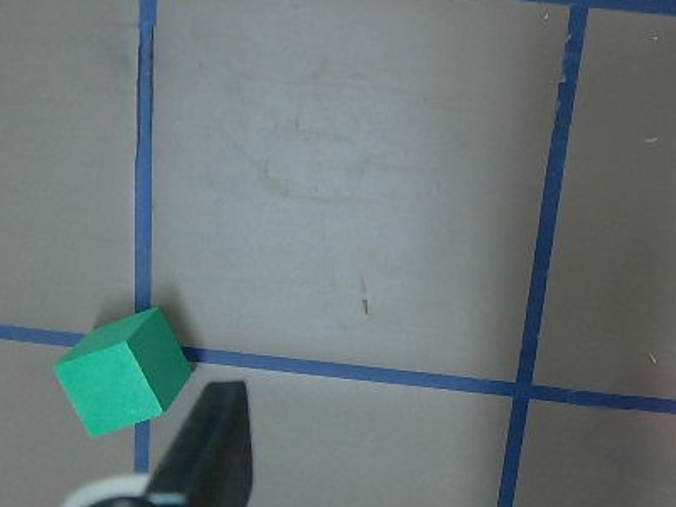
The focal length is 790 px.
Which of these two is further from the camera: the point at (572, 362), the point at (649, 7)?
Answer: point at (572, 362)
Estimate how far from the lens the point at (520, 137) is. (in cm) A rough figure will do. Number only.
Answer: 44
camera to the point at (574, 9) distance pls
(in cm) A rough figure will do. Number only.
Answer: 41
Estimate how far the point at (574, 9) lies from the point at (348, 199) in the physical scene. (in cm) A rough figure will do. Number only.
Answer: 17
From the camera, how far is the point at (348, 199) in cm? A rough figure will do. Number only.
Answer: 46
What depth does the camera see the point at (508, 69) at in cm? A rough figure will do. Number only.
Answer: 43
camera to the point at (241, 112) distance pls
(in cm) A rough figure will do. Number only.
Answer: 46
